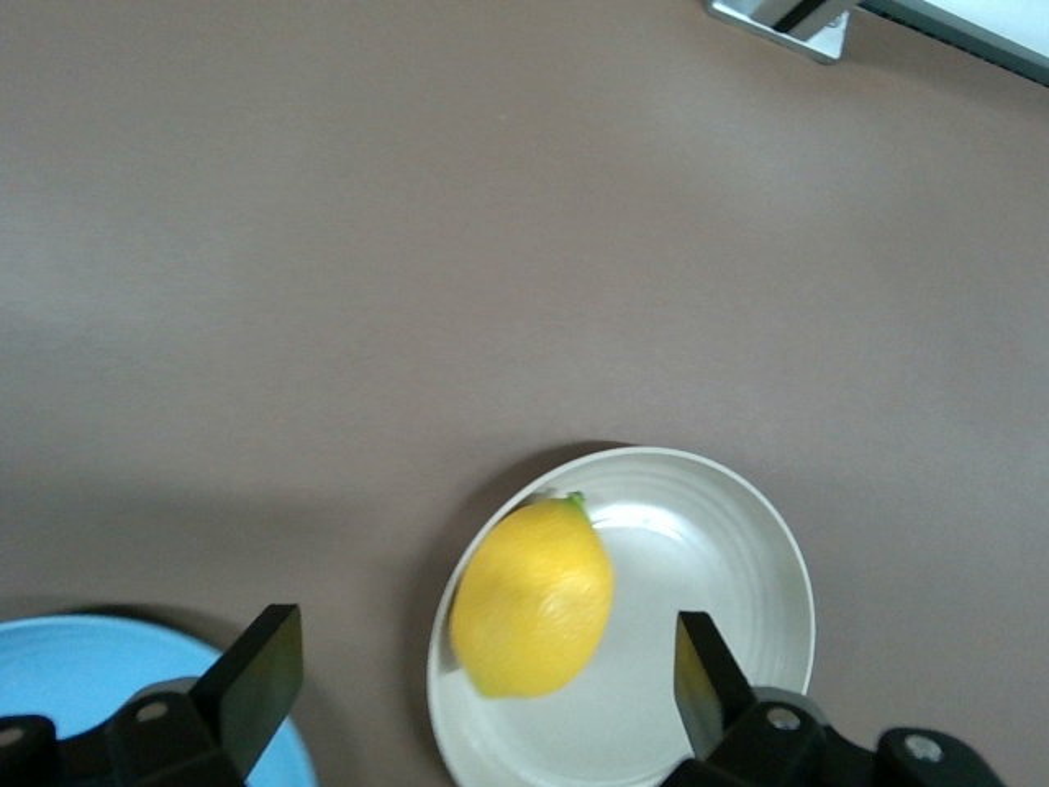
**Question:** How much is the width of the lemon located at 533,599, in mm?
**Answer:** 73 mm.

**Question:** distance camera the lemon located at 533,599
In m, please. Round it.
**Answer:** 0.25 m.

